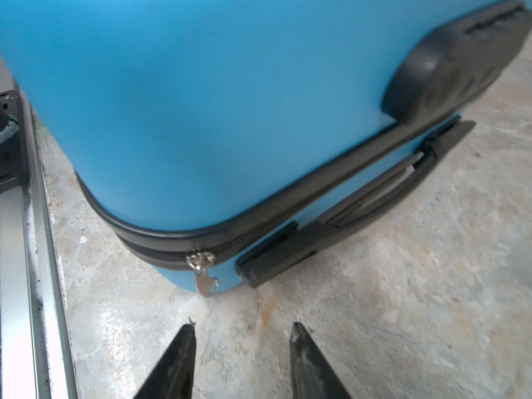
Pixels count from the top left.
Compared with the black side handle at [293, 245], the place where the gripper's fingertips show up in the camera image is lower.
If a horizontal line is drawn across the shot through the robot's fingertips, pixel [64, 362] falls below it.
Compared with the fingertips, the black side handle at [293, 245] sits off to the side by 3.4 cm to the right.
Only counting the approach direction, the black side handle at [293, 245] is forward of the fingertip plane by 5.2 cm.
